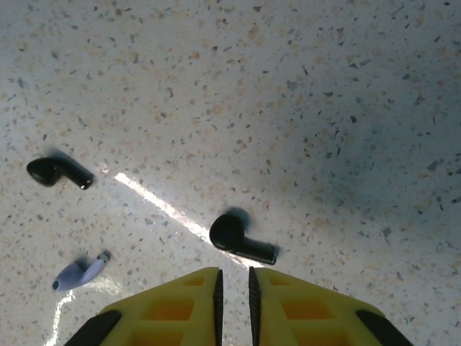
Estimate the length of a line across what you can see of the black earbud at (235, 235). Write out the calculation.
Actual span ≈ 3.1 cm
Opposite edges: (211, 227), (275, 248)
Span in pixels = sqrt((275 - 211)^2 + (248 - 227)^2) = 67 px
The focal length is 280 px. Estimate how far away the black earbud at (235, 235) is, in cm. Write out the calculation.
Depth = focal length * actual span / span in pixels = 280 * 3.1 / 67 = 13.0 cm
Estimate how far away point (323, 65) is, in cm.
10.8
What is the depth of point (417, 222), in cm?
11.3
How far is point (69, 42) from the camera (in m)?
0.133
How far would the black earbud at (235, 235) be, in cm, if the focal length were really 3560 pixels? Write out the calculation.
Depth = focal length * actual span / span in pixels = 3560 * 3.1 / 67 = 164.7 cm
